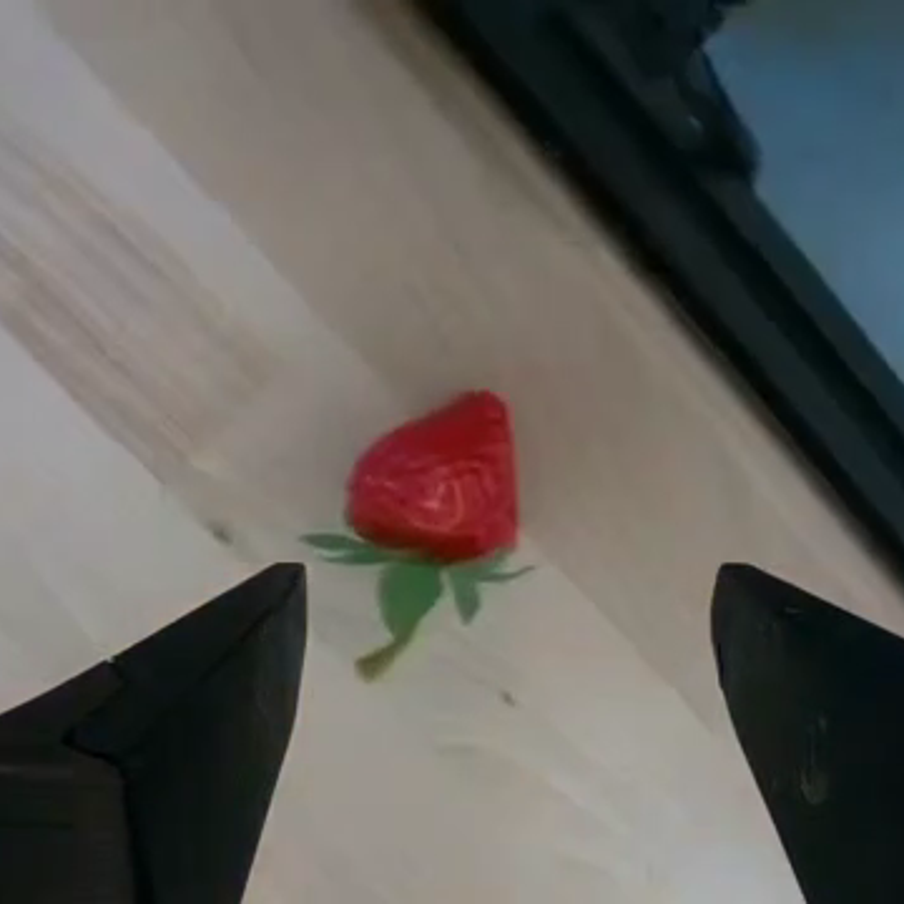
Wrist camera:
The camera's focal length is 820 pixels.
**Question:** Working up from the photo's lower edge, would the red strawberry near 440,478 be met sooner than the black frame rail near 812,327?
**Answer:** yes

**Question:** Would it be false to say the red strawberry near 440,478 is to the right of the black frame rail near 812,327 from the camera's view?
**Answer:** yes

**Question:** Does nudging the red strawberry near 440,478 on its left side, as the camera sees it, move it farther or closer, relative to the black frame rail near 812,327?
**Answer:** closer

